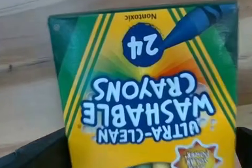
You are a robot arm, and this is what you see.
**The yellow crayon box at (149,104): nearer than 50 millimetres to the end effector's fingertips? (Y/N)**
Y

